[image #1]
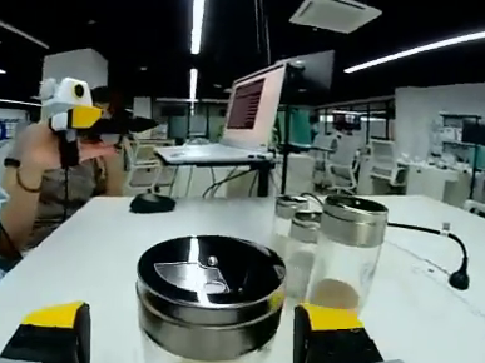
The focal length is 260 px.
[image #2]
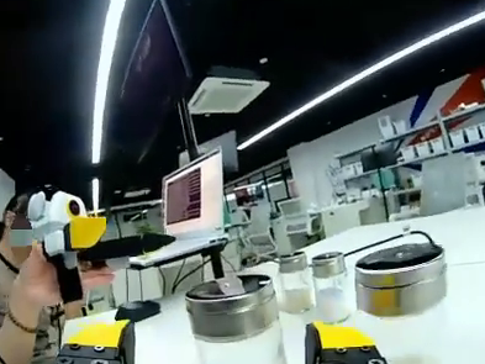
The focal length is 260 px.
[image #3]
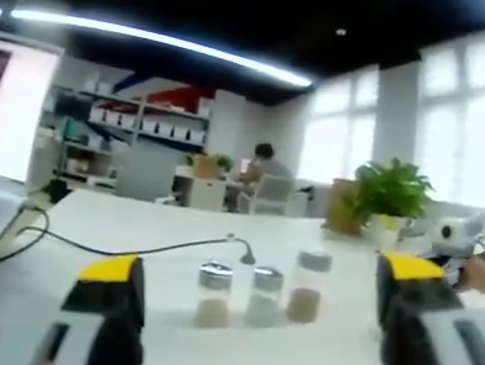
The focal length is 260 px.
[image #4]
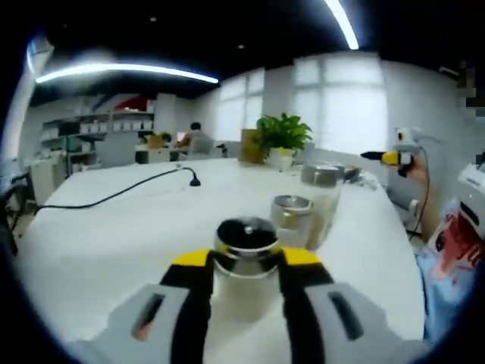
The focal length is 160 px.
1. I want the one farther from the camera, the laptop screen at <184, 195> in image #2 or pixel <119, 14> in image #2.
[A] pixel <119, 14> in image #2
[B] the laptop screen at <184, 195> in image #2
A
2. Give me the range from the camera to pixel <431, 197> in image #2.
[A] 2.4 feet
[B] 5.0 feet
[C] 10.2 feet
B
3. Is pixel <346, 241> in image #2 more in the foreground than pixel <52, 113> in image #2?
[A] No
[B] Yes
B
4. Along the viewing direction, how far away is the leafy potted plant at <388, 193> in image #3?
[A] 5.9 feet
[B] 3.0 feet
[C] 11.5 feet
B
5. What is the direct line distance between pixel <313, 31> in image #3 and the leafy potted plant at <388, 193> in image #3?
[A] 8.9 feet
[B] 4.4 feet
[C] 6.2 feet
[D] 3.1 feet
A
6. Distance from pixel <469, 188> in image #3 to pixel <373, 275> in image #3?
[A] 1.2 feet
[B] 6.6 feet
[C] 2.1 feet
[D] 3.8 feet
B
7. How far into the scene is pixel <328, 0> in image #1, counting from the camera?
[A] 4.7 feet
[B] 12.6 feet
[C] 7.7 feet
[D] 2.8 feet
C
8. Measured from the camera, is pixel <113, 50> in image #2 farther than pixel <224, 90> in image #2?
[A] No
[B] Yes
A
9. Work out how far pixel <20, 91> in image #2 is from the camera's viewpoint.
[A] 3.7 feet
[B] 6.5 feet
B
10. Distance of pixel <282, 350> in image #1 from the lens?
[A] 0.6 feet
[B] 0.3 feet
A
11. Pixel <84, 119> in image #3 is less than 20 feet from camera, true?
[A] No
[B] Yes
B
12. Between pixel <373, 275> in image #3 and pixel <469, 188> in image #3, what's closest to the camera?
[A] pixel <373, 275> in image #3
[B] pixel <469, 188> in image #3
A
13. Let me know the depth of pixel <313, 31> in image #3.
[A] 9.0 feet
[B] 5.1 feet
A
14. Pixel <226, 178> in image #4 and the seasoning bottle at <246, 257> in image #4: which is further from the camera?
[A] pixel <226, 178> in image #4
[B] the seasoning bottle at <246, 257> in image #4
A
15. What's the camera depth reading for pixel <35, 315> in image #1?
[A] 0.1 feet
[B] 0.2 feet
B
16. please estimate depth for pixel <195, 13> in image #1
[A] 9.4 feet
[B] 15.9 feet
A
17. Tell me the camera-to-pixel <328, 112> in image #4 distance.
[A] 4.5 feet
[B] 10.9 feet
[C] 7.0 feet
C
